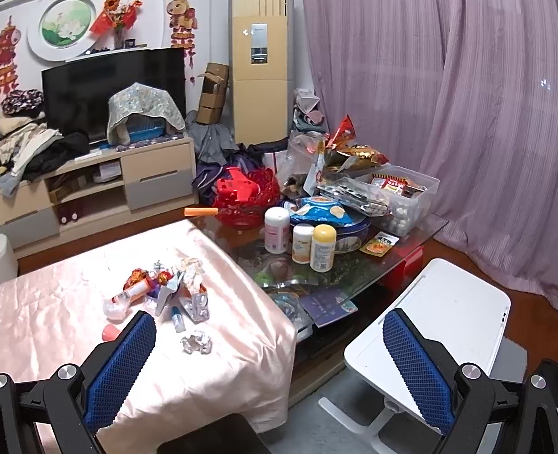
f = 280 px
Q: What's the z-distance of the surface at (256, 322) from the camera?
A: ~48.2 centimetres
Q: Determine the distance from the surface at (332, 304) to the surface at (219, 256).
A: ~27.8 centimetres
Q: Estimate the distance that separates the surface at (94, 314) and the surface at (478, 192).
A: ~177.8 centimetres
